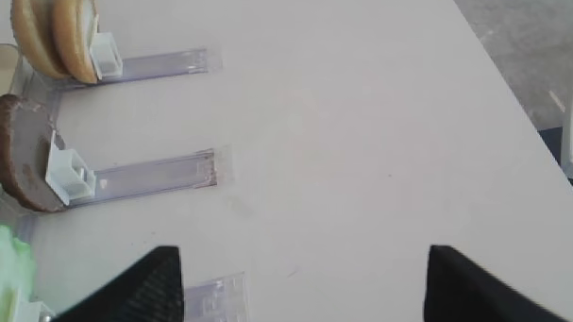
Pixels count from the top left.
the outer bun located at x=74, y=11 distance from lens:
40.7 centimeters
end effector centering move for the outer bun located at x=74, y=11:
left: 19.9 centimeters, up: 5.6 centimeters
